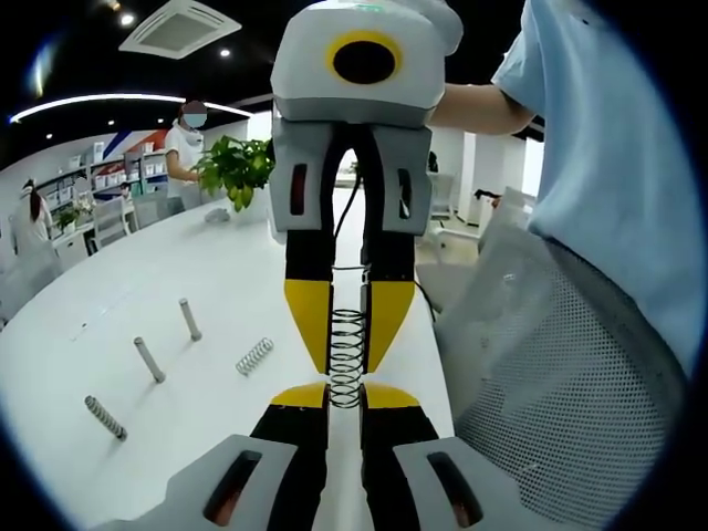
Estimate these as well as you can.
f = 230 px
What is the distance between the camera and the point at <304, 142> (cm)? 10.0cm.
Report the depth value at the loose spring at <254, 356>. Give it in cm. 23.1cm.
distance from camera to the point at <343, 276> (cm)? 42.7cm.
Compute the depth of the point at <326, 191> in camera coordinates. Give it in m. 0.106m.
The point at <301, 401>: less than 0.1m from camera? Yes.
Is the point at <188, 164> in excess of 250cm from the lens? No.
